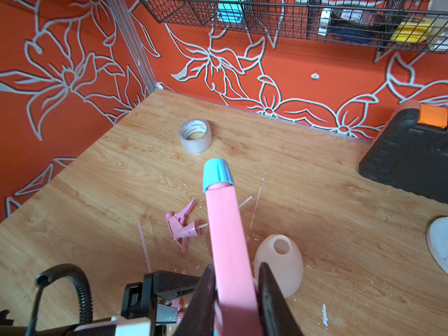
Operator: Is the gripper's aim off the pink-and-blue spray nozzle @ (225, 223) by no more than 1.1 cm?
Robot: no
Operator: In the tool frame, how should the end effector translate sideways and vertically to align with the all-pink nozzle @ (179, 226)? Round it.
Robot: left 13 cm; down 21 cm
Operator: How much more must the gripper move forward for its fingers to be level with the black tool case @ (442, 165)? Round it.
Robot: 24 cm
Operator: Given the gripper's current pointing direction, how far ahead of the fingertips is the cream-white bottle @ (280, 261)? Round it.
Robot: 11 cm
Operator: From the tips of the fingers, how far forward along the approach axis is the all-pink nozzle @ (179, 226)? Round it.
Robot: 25 cm
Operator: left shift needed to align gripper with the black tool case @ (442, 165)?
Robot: no
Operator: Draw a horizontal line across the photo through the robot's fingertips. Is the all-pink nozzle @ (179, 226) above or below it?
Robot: above
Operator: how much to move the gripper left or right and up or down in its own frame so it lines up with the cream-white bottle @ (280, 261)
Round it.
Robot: right 5 cm; down 13 cm
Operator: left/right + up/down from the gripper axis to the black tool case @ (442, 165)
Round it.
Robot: right 36 cm; down 6 cm
